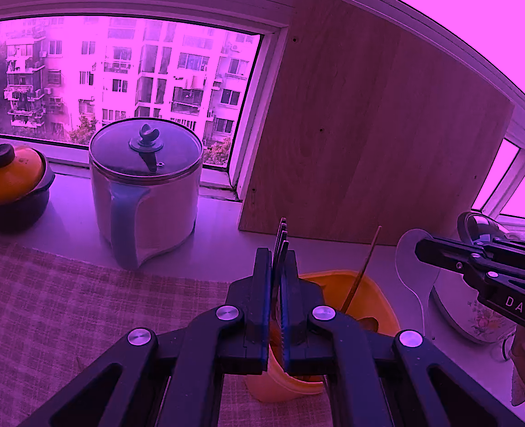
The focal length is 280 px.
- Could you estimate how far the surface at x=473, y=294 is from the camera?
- 0.364 m.
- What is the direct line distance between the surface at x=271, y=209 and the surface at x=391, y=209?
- 0.242 m.
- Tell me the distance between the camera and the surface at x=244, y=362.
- 0.070 m.
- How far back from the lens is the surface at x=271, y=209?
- 0.486 m.
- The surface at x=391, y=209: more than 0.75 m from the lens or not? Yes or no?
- No.
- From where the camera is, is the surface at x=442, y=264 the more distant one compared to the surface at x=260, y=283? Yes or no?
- Yes.
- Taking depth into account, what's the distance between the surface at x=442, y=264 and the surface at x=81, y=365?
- 0.381 m.
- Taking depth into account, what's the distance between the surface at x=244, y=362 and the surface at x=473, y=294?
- 0.475 m.
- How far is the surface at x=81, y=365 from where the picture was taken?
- 0.248 m.
